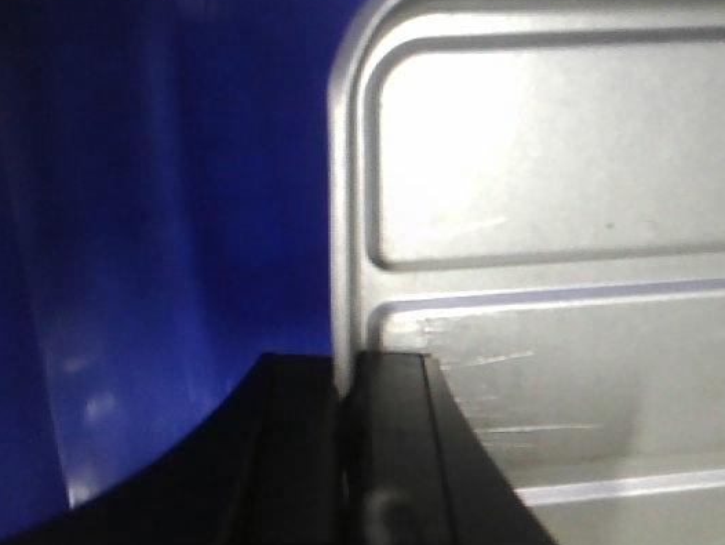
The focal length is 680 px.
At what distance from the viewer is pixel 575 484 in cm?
13.9

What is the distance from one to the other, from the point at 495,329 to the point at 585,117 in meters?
0.04

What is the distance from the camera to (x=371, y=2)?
0.349ft

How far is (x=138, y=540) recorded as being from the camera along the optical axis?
0.201 feet

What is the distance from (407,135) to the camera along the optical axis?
11.4 cm

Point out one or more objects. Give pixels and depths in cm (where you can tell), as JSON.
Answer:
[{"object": "silver tray", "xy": [572, 261], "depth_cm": 12.5}, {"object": "blue box", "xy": [116, 232]}]

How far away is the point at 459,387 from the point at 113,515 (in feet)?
0.25

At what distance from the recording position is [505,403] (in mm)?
133

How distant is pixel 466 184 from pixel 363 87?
0.03 meters

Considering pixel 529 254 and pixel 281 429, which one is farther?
pixel 529 254

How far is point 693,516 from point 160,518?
0.12 m

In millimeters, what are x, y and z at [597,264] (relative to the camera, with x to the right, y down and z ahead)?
(43, -2, 126)

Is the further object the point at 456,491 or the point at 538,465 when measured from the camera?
the point at 538,465

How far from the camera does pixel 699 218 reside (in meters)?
0.13

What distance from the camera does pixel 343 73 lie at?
10.7 cm

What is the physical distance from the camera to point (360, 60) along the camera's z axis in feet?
0.35

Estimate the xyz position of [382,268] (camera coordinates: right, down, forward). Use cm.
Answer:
(0.3, -0.1, 11.8)

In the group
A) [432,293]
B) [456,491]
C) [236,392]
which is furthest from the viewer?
[432,293]
